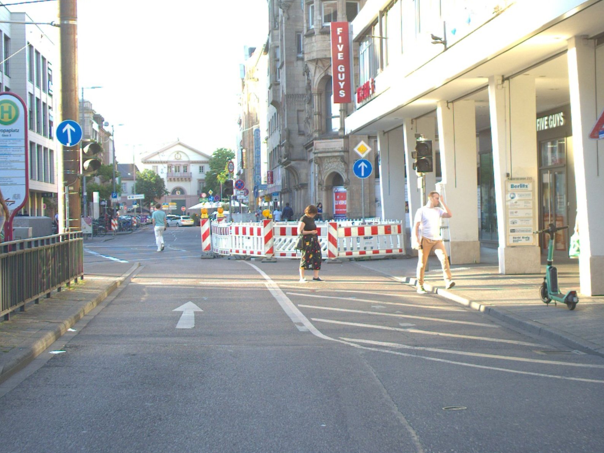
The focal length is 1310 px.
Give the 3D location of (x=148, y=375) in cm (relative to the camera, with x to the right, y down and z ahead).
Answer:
(-143, 139, 1223)

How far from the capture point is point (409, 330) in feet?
57.0

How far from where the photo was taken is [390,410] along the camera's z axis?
1033 centimetres

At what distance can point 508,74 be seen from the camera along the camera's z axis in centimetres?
2659

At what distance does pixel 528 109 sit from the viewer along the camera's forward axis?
27.1m

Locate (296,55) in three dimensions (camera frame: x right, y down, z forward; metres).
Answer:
(-0.35, -10.32, 79.59)

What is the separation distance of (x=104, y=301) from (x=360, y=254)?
58.9 ft

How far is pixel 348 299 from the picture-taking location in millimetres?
22814

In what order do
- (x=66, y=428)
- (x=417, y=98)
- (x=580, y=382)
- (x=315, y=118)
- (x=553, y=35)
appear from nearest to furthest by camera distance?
(x=66, y=428), (x=580, y=382), (x=553, y=35), (x=417, y=98), (x=315, y=118)

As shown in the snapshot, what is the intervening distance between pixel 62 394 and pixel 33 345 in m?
2.75

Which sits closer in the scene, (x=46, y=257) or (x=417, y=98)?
(x=46, y=257)

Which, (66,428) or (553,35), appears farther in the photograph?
(553,35)

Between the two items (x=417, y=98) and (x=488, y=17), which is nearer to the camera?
(x=488, y=17)

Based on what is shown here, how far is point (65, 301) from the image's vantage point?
19842 mm

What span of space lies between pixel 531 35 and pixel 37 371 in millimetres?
11511

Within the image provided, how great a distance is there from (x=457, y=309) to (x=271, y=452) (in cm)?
1268

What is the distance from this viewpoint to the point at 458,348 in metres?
15.3

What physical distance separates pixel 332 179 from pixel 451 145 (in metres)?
36.3

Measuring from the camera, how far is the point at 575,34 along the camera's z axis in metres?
20.5

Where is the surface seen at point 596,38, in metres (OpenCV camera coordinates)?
(4.72, -2.99, 20.99)

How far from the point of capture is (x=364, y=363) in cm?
1339

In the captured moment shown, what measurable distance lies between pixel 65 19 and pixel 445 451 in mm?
22984

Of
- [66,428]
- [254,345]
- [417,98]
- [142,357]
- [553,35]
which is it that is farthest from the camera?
[417,98]
